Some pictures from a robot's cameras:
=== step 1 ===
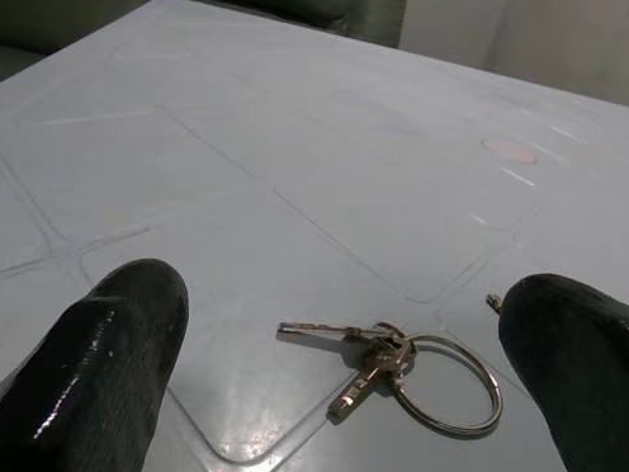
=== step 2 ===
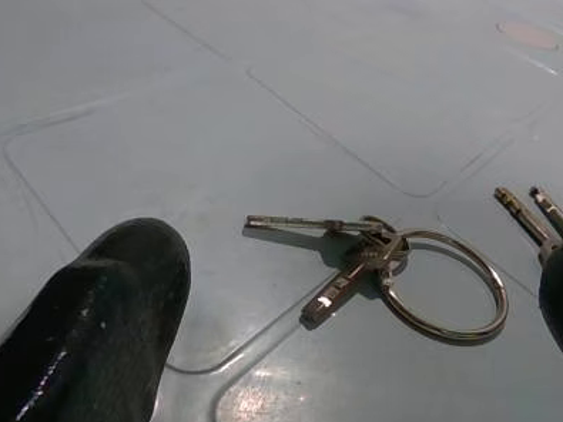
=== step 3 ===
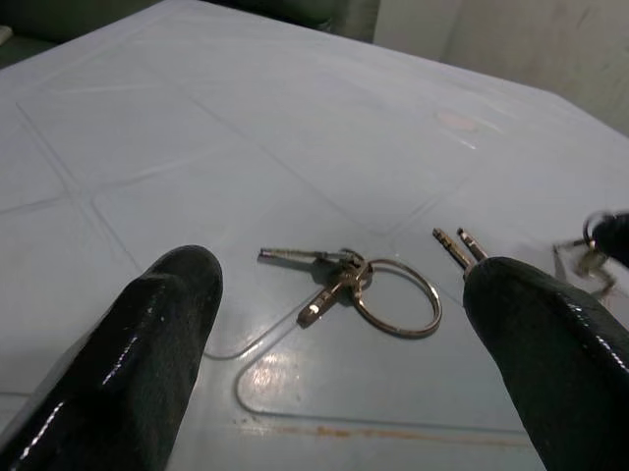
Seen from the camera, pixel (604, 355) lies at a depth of 6.1 cm.
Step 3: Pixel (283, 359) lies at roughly 13.7 cm from the camera.
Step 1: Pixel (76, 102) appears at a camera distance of 32.6 cm.
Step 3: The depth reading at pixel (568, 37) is 97.5 cm.
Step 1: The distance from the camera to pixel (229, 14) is 71.5 cm.
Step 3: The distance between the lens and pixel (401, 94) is 48.2 cm.
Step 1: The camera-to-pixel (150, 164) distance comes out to 27.6 cm.
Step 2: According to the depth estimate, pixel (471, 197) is 21.9 cm from the camera.
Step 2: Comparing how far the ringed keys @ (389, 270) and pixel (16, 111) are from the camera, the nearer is the ringed keys @ (389, 270).
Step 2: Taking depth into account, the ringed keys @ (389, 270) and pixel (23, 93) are 14.5 cm apart.
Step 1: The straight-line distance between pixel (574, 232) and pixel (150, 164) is 26.9 cm.
